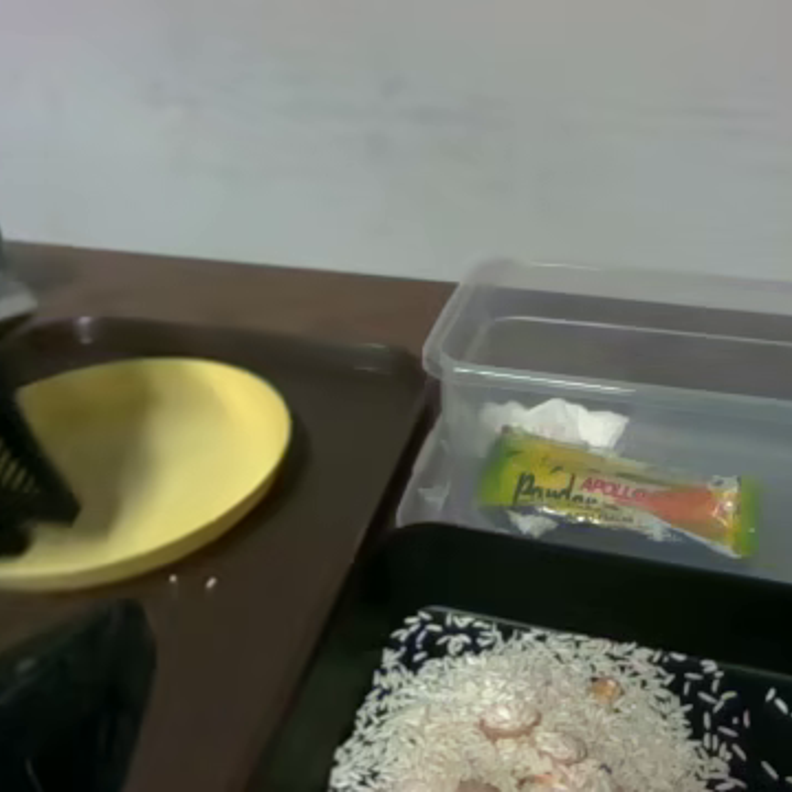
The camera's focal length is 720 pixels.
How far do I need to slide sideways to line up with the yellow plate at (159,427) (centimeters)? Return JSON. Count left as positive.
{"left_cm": 19.5}
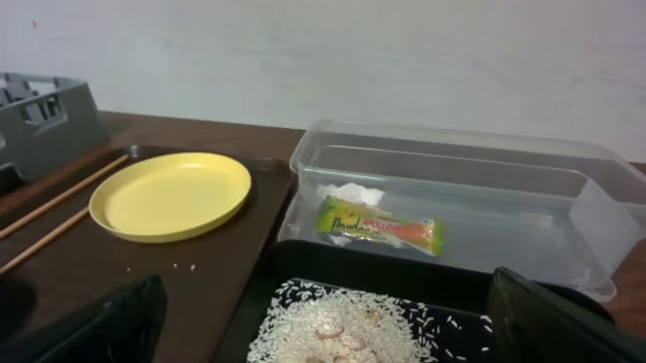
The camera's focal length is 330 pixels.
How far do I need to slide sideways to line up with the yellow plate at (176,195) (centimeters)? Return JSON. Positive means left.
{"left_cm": 18.7}
